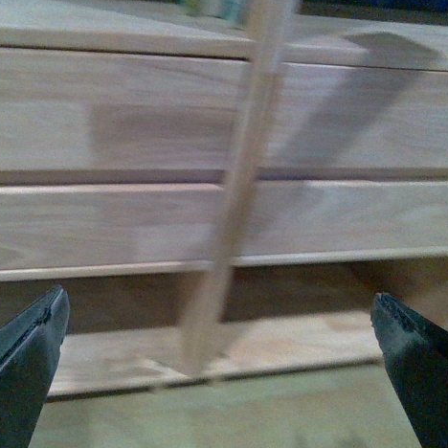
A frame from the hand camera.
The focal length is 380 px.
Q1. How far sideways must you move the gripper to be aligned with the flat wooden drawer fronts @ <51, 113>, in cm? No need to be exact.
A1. Left 14 centimetres

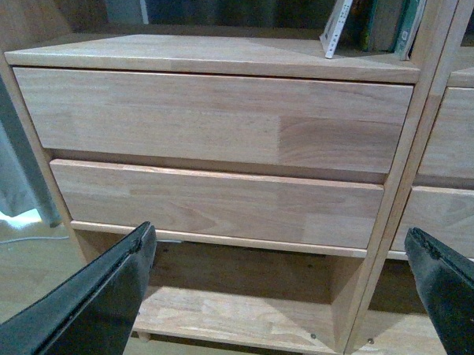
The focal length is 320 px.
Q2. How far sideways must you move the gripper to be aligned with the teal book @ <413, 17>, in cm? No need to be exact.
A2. Right 20 centimetres

